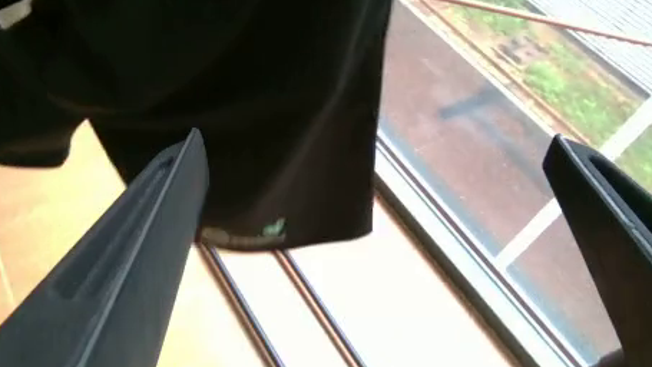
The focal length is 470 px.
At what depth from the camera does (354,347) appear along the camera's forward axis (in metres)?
1.058

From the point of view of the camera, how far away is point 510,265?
1.246 m

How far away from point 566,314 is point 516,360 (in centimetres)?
18.2

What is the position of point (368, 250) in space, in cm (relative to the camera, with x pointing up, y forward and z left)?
(-17.7, 122.4, -11.1)

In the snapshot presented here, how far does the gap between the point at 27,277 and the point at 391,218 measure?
0.889 metres

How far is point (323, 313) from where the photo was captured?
3.609 feet

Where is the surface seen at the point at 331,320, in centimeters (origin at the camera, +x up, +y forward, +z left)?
(-32.1, 108.7, -1.1)

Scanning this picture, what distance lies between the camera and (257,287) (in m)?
1.120

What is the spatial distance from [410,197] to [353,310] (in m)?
0.378

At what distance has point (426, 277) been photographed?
1196 mm

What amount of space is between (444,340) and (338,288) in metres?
0.283

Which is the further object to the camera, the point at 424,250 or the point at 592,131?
the point at 424,250

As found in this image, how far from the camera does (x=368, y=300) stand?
1.137 metres

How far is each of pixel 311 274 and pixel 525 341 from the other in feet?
1.796

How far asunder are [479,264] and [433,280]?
0.458ft

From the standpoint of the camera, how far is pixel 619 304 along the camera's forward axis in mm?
108

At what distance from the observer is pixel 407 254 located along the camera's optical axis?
1.228 meters

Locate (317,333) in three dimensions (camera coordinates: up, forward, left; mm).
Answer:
(-347, 1074, 22)

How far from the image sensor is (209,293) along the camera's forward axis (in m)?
1.100
